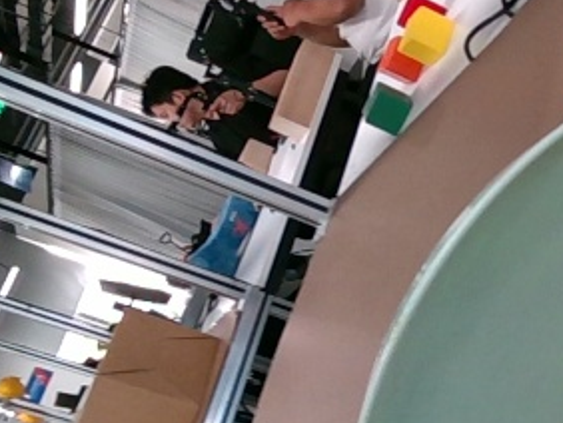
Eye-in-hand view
For this image, is the camera closer to point column 184, row 270 or not, when compared with point column 488, row 262?
Answer: no
So how far away from us is point column 528, row 296 in this picture in cm?
Answer: 15.5 centimeters
How far is point column 536, row 392 from me, looking through this camera in cm?
Answer: 16.1 centimeters
